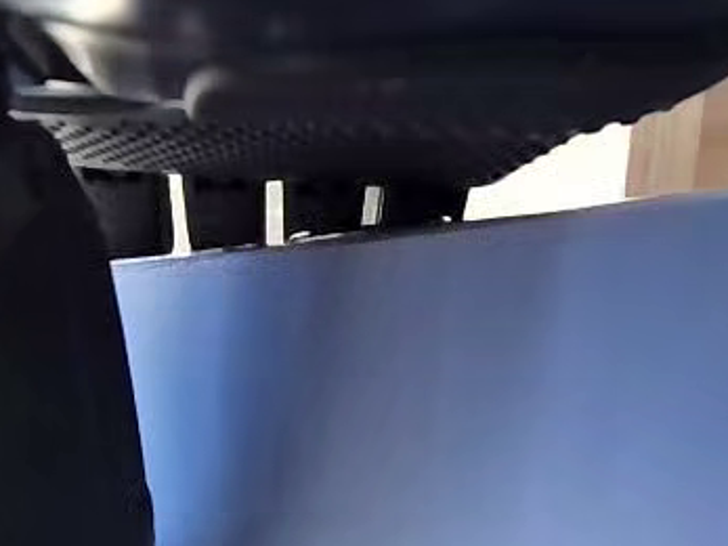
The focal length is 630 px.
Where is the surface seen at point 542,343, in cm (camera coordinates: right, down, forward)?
(2.5, 1.0, 9.3)

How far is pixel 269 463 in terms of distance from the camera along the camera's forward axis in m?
0.085

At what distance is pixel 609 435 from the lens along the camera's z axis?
0.095m

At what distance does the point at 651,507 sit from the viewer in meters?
0.100

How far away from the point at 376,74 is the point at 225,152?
1.08 inches

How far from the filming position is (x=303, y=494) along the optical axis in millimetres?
90

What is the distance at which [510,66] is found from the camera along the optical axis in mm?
66

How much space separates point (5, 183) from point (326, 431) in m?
0.053

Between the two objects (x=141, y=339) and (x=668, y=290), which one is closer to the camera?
(x=141, y=339)

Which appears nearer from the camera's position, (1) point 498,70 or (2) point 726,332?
(1) point 498,70

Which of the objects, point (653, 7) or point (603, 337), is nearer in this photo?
point (653, 7)

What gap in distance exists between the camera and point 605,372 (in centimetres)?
9.4

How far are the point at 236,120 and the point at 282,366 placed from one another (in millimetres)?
31

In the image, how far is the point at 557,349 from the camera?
93 millimetres

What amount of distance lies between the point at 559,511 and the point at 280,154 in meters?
0.066

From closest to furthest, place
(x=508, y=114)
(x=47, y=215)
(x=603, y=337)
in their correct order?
(x=47, y=215) < (x=508, y=114) < (x=603, y=337)

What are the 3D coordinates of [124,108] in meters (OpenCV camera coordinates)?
(-0.027, -0.018, 0.071)

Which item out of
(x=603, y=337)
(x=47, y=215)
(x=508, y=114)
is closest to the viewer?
(x=47, y=215)

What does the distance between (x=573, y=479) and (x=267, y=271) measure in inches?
2.16

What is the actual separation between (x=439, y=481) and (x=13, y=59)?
74 millimetres

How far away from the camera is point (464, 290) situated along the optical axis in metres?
0.092

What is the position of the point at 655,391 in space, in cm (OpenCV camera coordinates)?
(4.2, 1.8, 9.6)

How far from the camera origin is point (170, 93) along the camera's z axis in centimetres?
6.7
